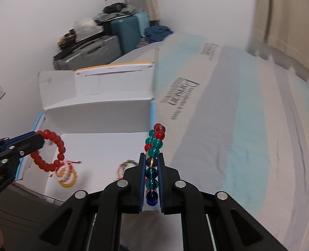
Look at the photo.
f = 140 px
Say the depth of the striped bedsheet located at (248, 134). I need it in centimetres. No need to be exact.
37 centimetres
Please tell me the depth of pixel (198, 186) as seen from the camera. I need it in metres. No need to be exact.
0.28 metres
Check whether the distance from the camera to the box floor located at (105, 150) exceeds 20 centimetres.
Yes
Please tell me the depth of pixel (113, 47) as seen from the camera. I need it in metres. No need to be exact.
0.80 metres
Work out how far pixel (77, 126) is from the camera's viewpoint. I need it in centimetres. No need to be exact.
37 centimetres
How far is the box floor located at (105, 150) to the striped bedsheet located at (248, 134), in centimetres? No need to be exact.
45 centimetres
